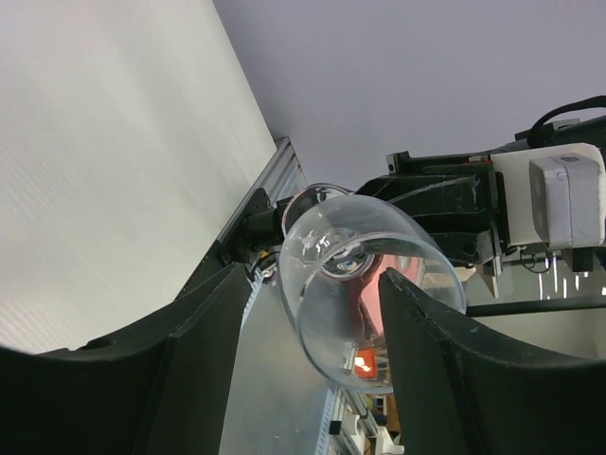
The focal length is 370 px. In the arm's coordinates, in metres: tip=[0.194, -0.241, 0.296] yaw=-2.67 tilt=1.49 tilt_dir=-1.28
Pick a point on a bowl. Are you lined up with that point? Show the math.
Bowl: at (365, 284)
Spot straight below the gripper: left of the image
Offset right in the image: about 0.034 m
Offset up in the image: about 0.006 m
Image right, in the arm's axes = (cos(yaw), sin(yaw)) = (cos(-2.67), sin(-2.67)) = (-0.891, -0.454)
Image up, in the arm's axes = (-sin(yaw), cos(yaw)) = (0.454, -0.891)
Move = offset right * image right + offset up * image up = 0.034 * (-0.891, -0.454) + 0.006 * (0.454, -0.891) = (-0.028, -0.021) m
New position = tip + move = (0.194, -0.241) + (-0.028, -0.021) = (0.166, -0.262) m
Distance to move = sqrt((-0.028)^2 + (-0.021)^2) = 0.035 m
Lined up (within 0.02 m)? 0.035 >= 0.02, so no
